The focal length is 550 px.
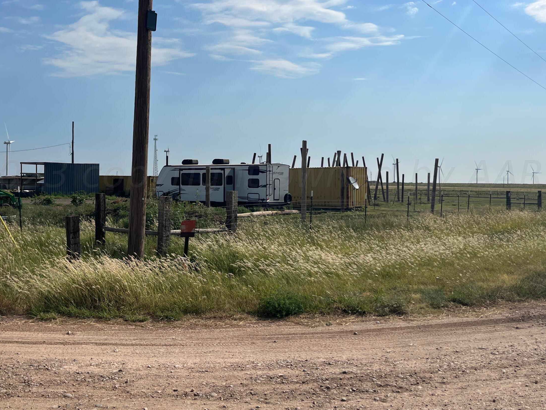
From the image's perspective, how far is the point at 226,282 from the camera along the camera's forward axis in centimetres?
820

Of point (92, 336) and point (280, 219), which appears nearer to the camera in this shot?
point (92, 336)

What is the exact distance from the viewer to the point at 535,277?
968 cm

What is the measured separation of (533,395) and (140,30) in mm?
7225

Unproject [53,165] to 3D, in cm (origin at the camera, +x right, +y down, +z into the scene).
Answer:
(-1720, -307, 4186)

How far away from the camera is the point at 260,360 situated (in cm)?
541

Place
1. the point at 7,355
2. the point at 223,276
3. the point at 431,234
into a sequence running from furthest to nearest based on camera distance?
the point at 431,234 → the point at 223,276 → the point at 7,355

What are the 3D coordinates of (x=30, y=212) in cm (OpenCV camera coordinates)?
(-961, 29, 2115)

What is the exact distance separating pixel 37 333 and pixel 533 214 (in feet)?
61.4

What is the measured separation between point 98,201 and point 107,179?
104 ft

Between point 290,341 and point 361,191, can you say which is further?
point 361,191

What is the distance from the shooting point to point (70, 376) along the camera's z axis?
4.83 m

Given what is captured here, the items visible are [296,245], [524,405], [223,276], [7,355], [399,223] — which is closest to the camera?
[524,405]

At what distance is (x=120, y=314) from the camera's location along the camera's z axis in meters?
7.05

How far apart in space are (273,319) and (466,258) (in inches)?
213

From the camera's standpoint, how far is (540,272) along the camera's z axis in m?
10.1

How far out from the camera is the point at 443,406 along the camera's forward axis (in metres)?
4.33

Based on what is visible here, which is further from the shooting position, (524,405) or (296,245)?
(296,245)

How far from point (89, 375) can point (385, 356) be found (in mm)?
2846

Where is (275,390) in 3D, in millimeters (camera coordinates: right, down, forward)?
(19, 1528, 4606)

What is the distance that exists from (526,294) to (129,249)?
6.22 meters

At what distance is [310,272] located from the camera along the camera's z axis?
890 centimetres

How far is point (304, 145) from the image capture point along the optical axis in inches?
618
